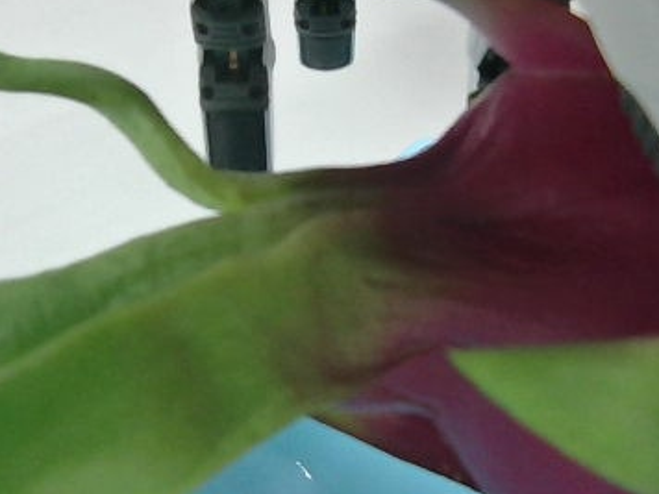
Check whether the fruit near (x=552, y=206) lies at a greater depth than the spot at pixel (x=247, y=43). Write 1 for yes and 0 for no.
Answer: 0
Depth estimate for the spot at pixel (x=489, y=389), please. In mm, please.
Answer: around 107 mm
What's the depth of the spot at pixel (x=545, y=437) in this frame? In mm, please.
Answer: around 104 mm
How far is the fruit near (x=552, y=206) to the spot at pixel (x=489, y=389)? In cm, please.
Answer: around 2.6 cm
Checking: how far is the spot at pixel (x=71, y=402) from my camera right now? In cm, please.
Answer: around 9.9 cm
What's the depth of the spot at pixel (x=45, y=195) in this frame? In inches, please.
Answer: around 14.6 in
